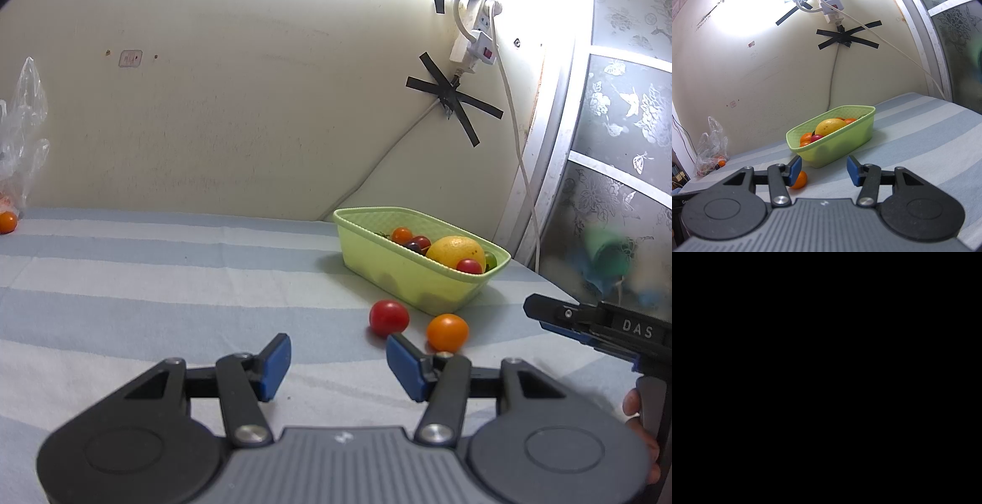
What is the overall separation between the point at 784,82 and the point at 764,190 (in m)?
0.36

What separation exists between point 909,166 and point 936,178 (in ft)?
0.14

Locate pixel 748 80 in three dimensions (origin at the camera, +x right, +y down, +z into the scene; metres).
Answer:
(-0.285, -0.168, 0.475)

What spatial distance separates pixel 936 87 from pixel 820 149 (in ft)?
1.50

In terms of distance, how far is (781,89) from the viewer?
1.567 feet

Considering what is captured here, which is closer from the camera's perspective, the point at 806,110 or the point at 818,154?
the point at 818,154

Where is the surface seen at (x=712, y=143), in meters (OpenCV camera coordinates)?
(-0.512, 0.081, 0.512)

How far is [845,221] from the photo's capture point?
0.04 m

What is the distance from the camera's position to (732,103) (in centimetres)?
51.3

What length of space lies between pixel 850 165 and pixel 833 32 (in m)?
0.42

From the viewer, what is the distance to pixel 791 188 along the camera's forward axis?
21.2 centimetres

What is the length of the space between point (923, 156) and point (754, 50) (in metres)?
0.57

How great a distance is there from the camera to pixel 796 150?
212 mm

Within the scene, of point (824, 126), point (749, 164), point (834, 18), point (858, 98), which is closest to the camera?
point (824, 126)

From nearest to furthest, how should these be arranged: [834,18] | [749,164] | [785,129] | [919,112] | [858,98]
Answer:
[919,112]
[834,18]
[749,164]
[858,98]
[785,129]

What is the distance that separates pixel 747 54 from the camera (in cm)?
44.0

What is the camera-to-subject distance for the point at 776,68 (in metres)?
0.45

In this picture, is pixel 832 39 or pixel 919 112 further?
pixel 832 39

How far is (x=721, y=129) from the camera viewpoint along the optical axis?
0.55 metres

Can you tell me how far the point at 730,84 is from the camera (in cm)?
48.5

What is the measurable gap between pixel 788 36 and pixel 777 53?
0.07 m

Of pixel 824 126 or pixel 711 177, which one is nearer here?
pixel 824 126

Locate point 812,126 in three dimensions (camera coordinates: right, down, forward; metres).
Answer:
(-0.029, 0.002, 0.371)
